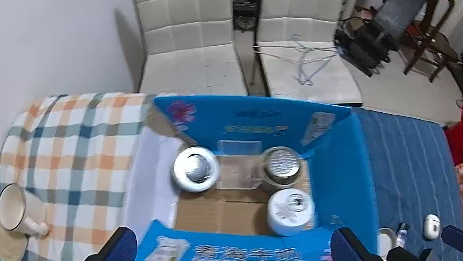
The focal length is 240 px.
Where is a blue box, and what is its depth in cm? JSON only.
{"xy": [343, 167], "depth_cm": 34.2}
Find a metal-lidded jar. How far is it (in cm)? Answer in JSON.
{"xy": [282, 166], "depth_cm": 35.3}
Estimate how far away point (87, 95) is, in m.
0.47
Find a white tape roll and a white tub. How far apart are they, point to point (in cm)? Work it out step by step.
White tape roll: at (196, 170), depth ≈ 36.9 cm
White tub: at (291, 212), depth ≈ 34.0 cm
Gap across the image ≈ 15.6 cm
Depth gap = 36.9 - 34.0 = 2.9 cm
Distance = sqrt(gap across the image^2 + depth gap^2) = sqrt(15.6^2 + 2.9^2) = 15.9 cm
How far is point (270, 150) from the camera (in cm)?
37.4
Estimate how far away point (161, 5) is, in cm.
76.2
